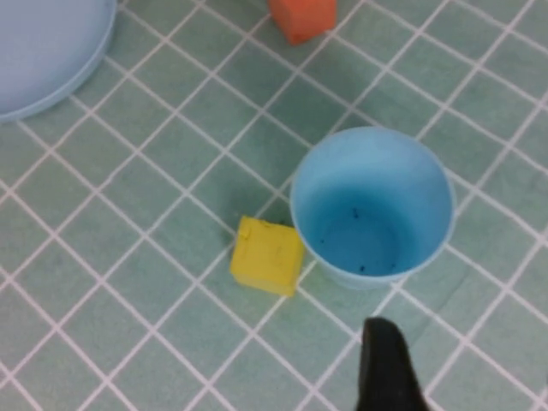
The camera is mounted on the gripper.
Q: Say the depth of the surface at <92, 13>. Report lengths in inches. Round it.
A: ~17 in
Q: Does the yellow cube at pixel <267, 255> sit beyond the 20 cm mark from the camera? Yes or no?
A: Yes
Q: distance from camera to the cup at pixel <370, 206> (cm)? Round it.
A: ~35 cm
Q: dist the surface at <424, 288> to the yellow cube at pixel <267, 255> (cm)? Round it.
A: ~11 cm
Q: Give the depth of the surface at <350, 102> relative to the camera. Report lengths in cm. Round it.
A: ~40 cm
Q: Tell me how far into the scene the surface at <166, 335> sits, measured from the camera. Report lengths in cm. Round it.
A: ~34 cm
